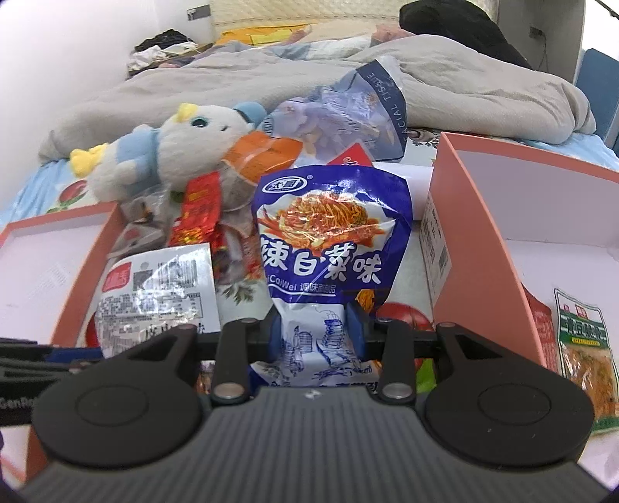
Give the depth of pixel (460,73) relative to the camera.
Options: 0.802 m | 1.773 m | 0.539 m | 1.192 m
0.539 m
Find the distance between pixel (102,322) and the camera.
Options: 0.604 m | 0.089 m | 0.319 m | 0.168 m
0.168 m
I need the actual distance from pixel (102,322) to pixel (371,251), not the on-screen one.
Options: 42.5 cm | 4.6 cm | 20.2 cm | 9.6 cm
20.2 cm
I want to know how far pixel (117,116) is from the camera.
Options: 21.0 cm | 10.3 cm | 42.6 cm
42.6 cm
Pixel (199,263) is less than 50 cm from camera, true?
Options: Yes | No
Yes
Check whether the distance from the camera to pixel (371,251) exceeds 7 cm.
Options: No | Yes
Yes
